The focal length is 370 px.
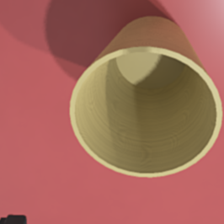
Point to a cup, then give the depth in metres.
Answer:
[146, 102], 0.304 metres

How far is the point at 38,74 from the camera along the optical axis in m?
0.330

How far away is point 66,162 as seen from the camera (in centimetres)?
37.8

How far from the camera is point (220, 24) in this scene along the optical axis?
0.289 metres

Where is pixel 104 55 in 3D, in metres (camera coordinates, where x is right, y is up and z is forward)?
(-0.004, 0.031, 0.209)

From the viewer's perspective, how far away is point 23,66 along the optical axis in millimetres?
329

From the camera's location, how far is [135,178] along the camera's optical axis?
1.236ft

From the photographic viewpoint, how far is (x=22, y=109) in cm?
35.2

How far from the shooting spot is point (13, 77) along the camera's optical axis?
335mm

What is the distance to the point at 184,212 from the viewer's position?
0.392 m
